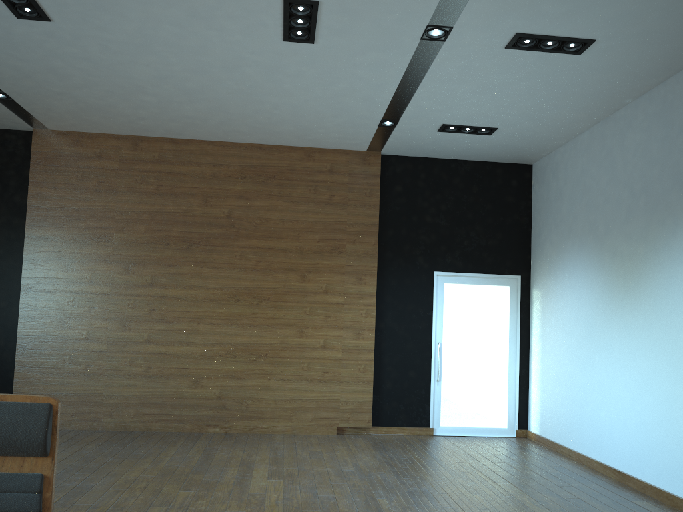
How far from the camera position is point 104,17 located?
458 cm

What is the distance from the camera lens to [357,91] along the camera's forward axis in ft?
19.2

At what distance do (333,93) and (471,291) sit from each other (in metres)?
3.41

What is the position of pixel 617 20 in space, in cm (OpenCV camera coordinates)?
(202, -193, 433)

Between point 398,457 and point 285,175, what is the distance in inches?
149

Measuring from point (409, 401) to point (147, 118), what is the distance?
15.7ft

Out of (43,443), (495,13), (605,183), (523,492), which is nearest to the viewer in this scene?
(43,443)

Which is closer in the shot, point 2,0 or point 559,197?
point 2,0

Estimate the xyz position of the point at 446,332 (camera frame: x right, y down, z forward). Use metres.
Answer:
(1.41, 0.66, 7.90)

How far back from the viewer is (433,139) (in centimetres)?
722

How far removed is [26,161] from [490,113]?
5713mm

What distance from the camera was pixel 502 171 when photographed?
8.10 metres

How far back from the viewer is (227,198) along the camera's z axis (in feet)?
24.9

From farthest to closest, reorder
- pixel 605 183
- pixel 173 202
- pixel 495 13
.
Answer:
1. pixel 173 202
2. pixel 605 183
3. pixel 495 13

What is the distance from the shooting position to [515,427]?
788 centimetres

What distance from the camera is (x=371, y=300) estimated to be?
7.71 m

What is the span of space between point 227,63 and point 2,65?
7.10 ft

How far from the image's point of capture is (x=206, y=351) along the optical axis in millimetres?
7454

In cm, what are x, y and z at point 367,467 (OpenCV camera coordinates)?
(26, 183, 588)

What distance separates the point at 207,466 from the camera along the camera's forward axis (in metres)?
5.68

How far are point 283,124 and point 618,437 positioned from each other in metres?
4.91

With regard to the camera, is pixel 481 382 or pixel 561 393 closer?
pixel 561 393

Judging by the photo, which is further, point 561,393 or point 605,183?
point 561,393
